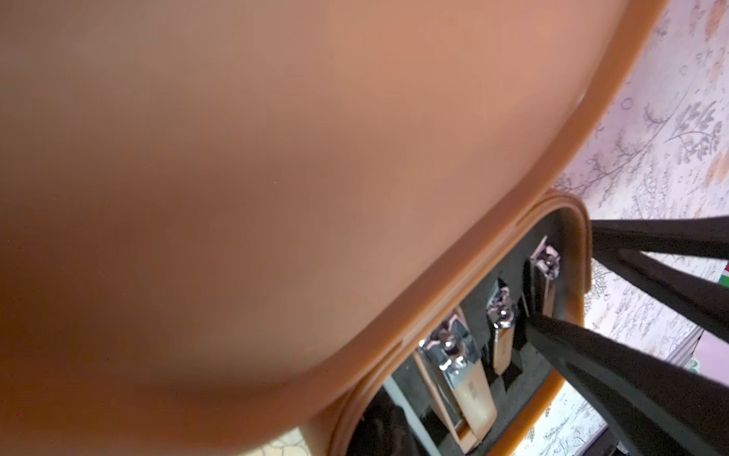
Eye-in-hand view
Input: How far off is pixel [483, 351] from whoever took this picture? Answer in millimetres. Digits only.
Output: 114
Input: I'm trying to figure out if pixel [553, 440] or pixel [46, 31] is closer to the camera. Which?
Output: pixel [46, 31]
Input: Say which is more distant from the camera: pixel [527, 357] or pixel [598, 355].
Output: pixel [527, 357]
